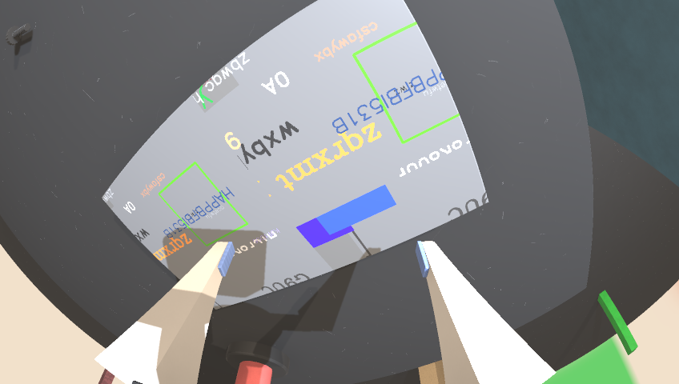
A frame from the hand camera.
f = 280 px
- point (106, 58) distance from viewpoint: 13.3cm.
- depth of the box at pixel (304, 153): 14.5cm.
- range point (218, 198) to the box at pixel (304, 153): 6.5cm.
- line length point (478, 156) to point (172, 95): 20.8cm.
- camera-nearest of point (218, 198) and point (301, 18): Point (301, 18).
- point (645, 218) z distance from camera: 102.7cm.
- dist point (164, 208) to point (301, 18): 15.3cm.
